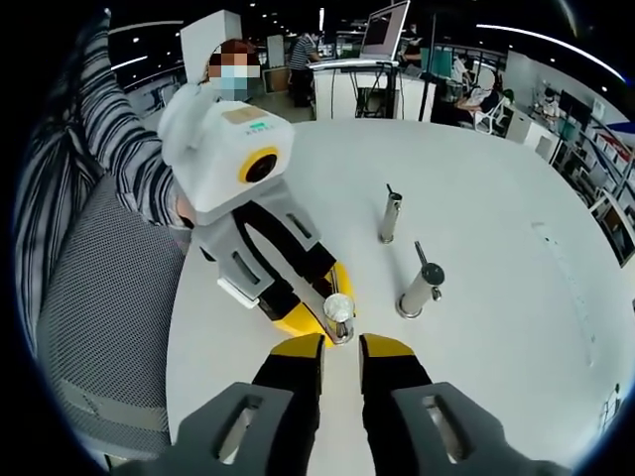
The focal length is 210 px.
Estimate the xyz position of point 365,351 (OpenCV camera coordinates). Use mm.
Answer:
(17, 53, 91)

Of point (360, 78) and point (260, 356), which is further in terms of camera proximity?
point (360, 78)

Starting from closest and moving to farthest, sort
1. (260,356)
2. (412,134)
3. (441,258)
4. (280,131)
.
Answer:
(280,131)
(260,356)
(441,258)
(412,134)

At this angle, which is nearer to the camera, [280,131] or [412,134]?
[280,131]

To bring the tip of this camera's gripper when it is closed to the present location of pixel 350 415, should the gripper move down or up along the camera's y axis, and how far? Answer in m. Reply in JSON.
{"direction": "down", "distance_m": 0.080}

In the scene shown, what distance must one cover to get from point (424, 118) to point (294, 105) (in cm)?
237.9

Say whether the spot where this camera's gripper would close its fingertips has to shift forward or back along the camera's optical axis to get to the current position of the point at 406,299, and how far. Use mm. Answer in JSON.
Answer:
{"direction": "forward", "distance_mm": 46}

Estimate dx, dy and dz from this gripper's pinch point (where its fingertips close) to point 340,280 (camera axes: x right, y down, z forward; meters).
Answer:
(0.004, -0.031, 0.043)

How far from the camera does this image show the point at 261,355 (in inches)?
6.47

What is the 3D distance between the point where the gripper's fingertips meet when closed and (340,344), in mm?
52

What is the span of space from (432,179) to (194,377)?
43.2cm

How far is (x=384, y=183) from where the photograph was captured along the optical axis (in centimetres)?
31.3

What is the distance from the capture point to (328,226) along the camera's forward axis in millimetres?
259

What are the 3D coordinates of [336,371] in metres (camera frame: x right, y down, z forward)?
(0.005, 0.110, 0.155)

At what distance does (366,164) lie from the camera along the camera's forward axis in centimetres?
35.2

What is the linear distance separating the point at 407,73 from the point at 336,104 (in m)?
1.029

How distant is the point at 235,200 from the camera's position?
12.4 centimetres

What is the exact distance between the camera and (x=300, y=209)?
0.172 meters

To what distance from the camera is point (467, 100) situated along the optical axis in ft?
5.019

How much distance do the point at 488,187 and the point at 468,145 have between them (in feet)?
0.713

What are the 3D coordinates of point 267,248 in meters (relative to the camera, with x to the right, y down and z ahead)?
(-0.075, 0.007, 0.241)

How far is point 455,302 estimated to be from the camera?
0.614 ft

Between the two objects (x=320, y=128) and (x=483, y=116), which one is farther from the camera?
(x=483, y=116)

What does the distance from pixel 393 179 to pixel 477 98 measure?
94.81 inches

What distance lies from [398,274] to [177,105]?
0.236m

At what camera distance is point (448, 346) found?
0.523 ft

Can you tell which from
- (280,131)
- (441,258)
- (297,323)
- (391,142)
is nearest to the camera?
(280,131)
